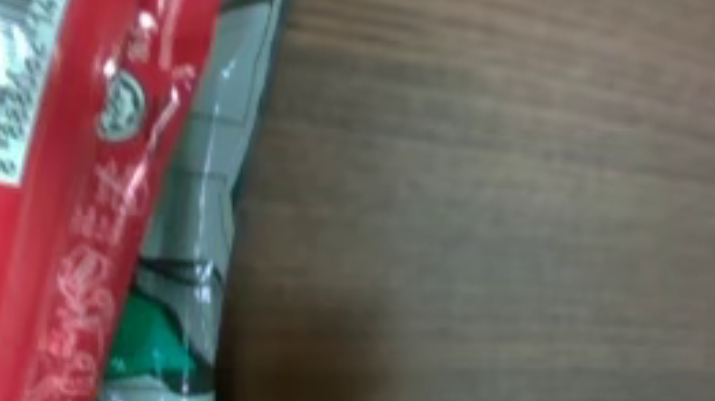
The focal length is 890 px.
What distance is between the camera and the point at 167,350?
148 mm

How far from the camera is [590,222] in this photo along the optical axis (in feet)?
0.725

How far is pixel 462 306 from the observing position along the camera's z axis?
8.10 inches

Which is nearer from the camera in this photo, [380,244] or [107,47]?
[107,47]

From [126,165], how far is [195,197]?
43mm

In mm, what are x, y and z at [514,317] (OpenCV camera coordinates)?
(37, 28, 215)

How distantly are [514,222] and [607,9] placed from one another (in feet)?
0.171

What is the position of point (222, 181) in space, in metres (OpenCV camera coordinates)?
(-0.024, -0.003, 0.152)

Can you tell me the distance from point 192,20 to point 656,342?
0.178 metres

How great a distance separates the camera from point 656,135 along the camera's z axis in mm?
226

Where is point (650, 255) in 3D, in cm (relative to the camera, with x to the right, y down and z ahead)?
(7.4, 1.4, 23.4)

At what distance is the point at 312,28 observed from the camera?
0.172m

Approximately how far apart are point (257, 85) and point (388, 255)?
0.055 m

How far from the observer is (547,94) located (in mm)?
206

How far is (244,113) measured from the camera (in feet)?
0.498

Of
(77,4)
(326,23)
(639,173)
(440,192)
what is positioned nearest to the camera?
(77,4)

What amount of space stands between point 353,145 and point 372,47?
0.78 inches

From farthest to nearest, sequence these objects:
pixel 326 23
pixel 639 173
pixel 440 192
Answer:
pixel 639 173
pixel 440 192
pixel 326 23

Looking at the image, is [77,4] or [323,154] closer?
[77,4]

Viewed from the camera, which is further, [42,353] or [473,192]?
[473,192]

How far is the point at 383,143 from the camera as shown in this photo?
186 millimetres

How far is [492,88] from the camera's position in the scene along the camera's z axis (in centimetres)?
19.8

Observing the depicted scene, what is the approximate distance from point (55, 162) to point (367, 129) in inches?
3.59
